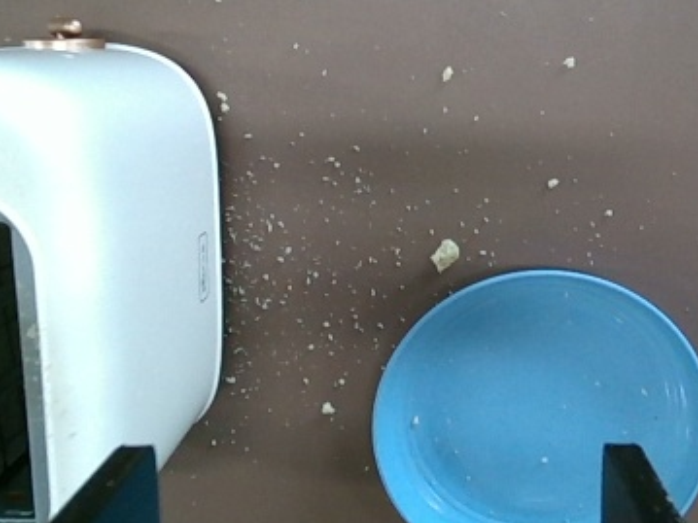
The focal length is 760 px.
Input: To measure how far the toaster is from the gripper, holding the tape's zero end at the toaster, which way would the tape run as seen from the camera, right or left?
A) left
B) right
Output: B
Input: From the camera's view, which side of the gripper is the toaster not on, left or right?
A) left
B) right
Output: B
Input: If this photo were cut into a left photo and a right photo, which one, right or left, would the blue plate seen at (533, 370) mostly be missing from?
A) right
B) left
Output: B
